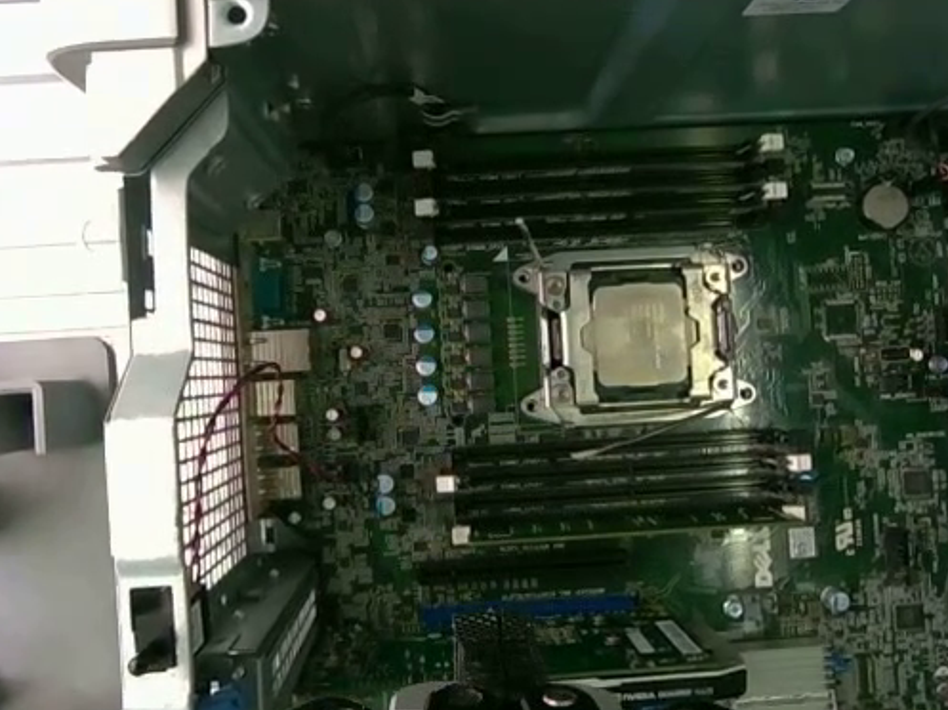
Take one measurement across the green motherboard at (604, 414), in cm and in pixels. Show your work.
Real size ≈ 21.8 cm
Edges: (595, 137), (613, 682)
Apparent size = √((613 − 595)² + (682 − 137)²) = 545 px
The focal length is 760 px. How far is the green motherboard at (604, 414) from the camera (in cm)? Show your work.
Distance from the camera = focal length × real size ÷ apparent size = 760 × 21.8 ÷ 545 = 30.4 cm
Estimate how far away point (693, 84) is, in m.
0.285
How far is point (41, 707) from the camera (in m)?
0.333
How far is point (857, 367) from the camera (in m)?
0.330
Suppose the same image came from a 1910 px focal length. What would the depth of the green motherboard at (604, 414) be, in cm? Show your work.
Distance from the camera = focal length × real size ÷ apparent size = 1910 × 21.8 ÷ 545 = 76.4 cm
